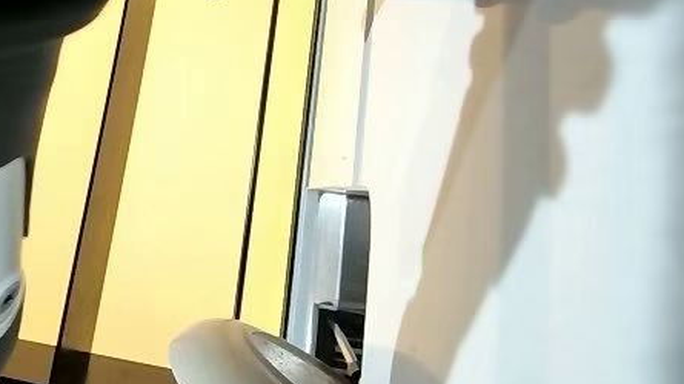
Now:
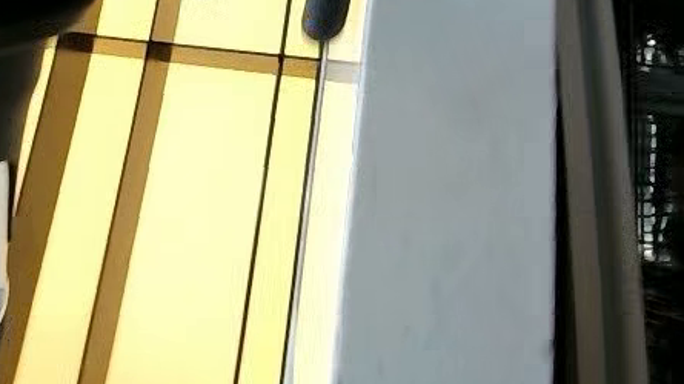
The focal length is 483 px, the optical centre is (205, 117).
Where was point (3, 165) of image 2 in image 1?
on the gripper
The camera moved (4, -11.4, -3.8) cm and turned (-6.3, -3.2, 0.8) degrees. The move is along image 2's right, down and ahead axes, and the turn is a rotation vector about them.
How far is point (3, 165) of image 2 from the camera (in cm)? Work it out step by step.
In image 1: it moves with the camera, so can't triangulate
Depth ~ 7.2 cm
